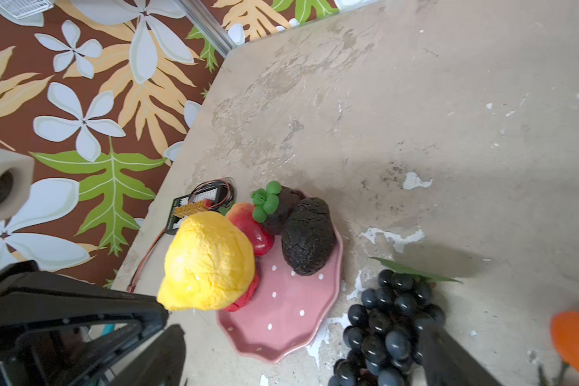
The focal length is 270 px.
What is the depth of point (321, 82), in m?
0.474
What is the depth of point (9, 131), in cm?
47.3
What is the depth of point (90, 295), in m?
0.158
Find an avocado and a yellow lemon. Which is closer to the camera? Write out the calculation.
Avocado: at (309, 234), depth ≈ 28.1 cm
Yellow lemon: at (210, 258), depth ≈ 14.7 cm
Compare the depths: 14.7 < 28.1
Answer: yellow lemon
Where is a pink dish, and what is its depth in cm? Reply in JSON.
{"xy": [274, 324], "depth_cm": 32.0}
